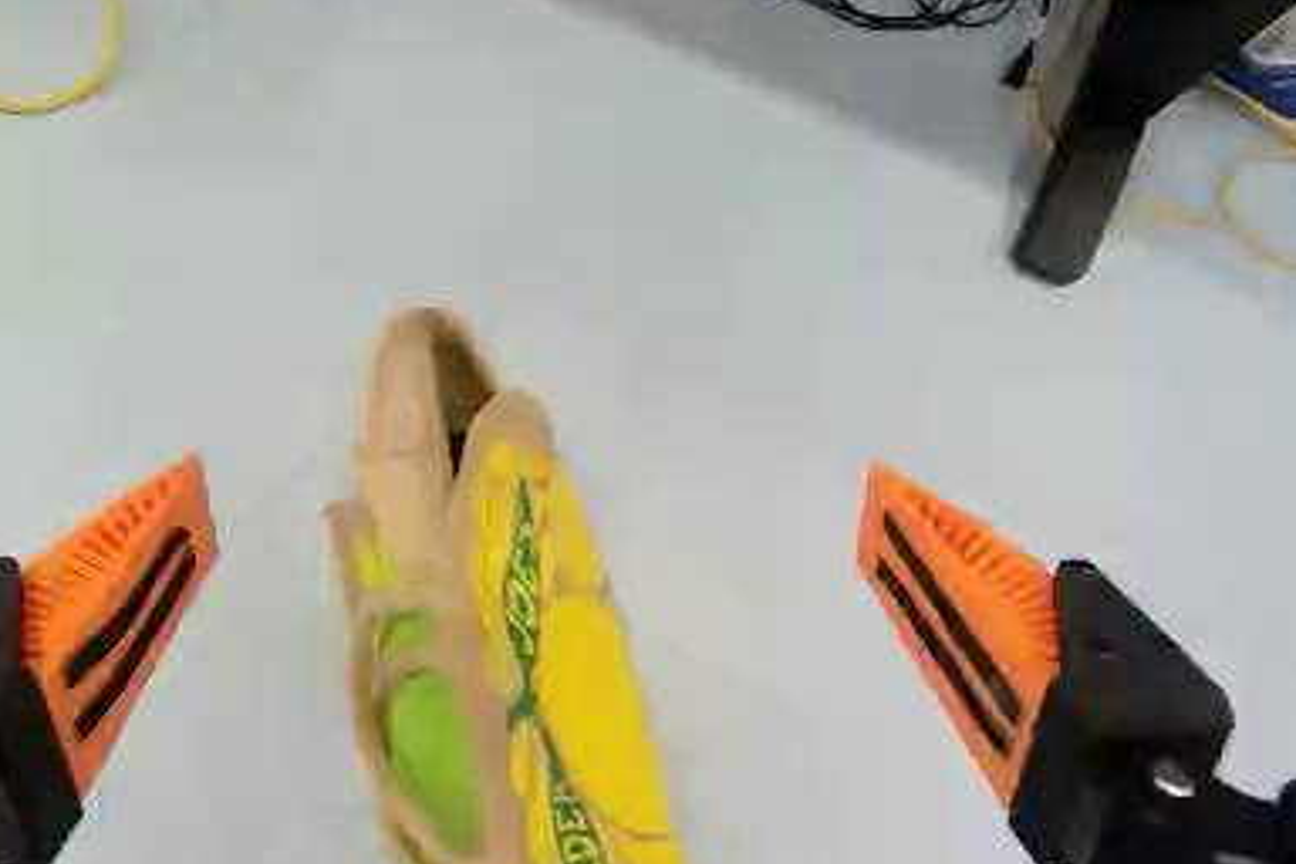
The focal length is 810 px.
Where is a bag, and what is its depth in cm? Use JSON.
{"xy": [494, 696], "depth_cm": 46.0}
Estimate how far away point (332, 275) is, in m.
0.833
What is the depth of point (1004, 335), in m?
0.820
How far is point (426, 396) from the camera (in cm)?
51.3
